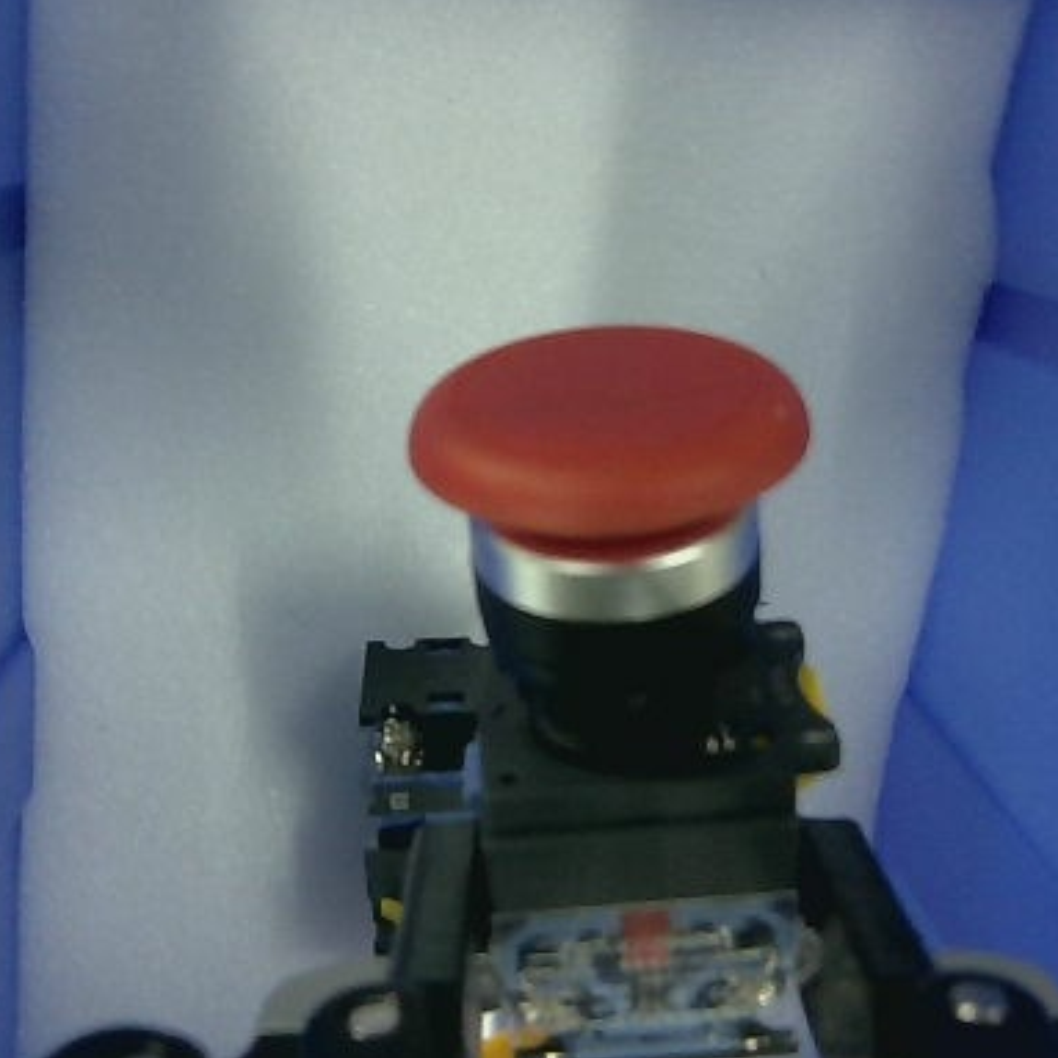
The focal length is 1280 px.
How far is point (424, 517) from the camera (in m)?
0.24
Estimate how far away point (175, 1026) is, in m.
0.26
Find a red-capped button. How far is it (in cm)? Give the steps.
Pixel: (606, 462)
Edges: (410, 444), (808, 444)
Size in pixels = 808 − 410 = 398 px
Physical size ≈ 4.5 cm
Distance from the camera = focal length × physical size ÷ size in pixels = 1280 × 4.5 ÷ 398 = 14.5 cm
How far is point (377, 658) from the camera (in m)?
0.23
